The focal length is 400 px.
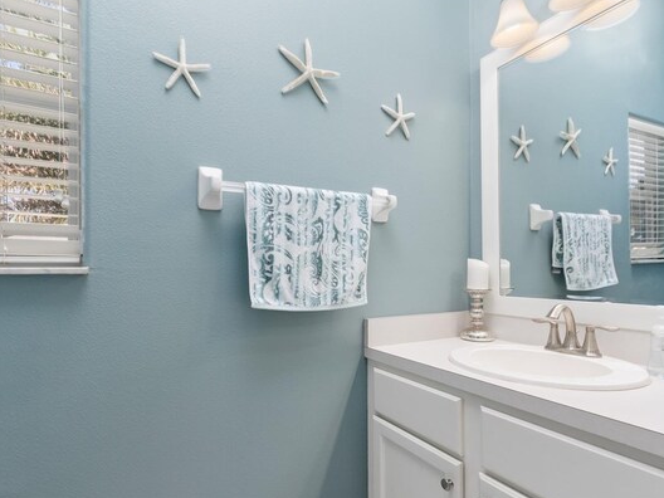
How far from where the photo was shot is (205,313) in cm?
108

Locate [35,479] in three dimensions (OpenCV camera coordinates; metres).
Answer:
(-0.68, 0.53, 0.88)

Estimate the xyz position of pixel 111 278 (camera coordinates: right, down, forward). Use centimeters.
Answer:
(-55, 7, 97)

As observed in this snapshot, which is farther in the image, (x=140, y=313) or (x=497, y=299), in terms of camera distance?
(x=497, y=299)

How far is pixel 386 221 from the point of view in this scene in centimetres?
139

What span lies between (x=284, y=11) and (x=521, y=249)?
1.12 m

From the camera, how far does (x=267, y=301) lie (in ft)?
3.51

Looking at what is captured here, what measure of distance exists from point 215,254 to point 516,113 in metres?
1.17

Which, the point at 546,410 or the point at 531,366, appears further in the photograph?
the point at 531,366

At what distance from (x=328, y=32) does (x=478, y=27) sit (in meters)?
0.70

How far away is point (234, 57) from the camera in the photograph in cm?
114

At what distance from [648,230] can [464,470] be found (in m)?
0.83

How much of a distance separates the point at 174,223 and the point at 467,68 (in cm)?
130

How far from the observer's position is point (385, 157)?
1408 mm

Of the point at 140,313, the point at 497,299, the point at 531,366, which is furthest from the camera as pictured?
the point at 497,299

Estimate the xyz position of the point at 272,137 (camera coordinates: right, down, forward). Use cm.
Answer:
(-18, -33, 120)

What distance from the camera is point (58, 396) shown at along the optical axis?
909 mm

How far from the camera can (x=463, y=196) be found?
1.61 meters

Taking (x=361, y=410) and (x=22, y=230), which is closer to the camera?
(x=22, y=230)

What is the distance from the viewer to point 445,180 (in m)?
1.56

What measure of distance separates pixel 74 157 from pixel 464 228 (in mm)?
1335

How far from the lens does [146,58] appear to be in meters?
1.02

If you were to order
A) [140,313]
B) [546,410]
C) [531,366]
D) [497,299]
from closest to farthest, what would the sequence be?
[546,410] < [140,313] < [531,366] < [497,299]
